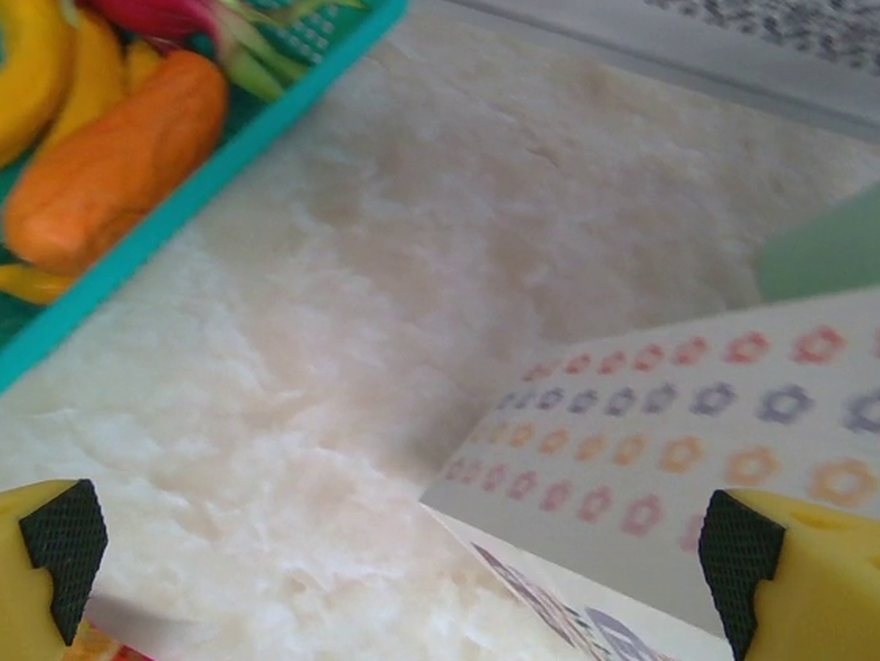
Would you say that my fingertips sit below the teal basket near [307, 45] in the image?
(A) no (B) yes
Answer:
B
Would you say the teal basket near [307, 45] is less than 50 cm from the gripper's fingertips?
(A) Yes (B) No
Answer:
A
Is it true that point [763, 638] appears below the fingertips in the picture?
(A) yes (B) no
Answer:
A
